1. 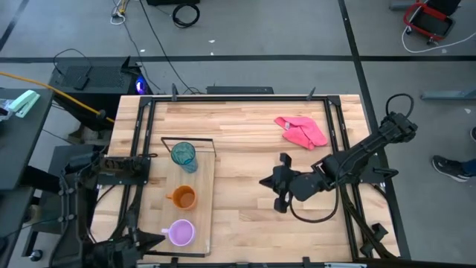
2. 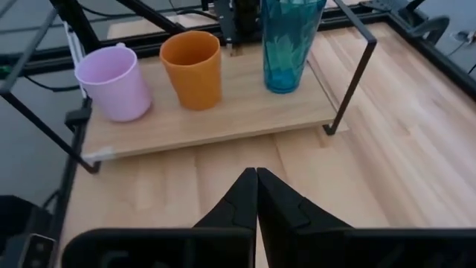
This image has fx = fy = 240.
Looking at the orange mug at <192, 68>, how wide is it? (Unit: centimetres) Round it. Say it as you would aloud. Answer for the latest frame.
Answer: eight centimetres
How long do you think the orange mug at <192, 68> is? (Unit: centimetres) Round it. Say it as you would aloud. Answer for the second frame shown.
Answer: twelve centimetres
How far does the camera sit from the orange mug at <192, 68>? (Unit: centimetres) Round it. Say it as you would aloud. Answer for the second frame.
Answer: thirty-three centimetres
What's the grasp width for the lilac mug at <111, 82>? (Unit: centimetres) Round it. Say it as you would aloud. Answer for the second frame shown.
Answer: eight centimetres
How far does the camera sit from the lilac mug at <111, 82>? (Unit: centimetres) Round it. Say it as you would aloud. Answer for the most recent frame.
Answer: thirty-three centimetres
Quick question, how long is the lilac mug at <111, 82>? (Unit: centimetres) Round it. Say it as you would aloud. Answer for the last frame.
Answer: twelve centimetres
